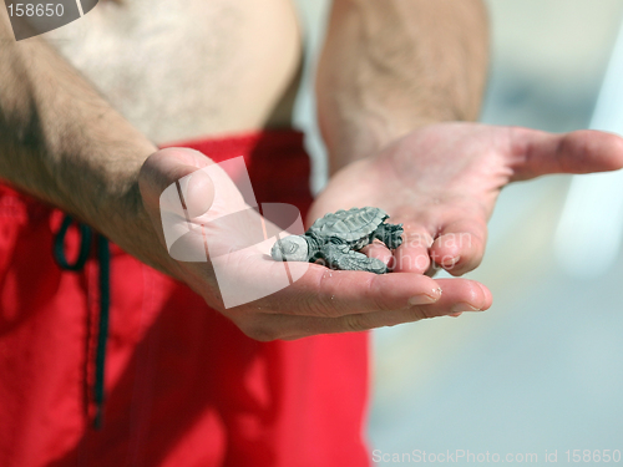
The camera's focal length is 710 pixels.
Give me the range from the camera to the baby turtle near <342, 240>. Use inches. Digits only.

14.1

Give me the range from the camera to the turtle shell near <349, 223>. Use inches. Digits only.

14.7

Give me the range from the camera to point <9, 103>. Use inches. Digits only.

14.5

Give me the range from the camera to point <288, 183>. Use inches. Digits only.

18.5

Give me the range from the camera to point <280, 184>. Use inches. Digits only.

18.4

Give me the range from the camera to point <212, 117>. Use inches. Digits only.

17.9

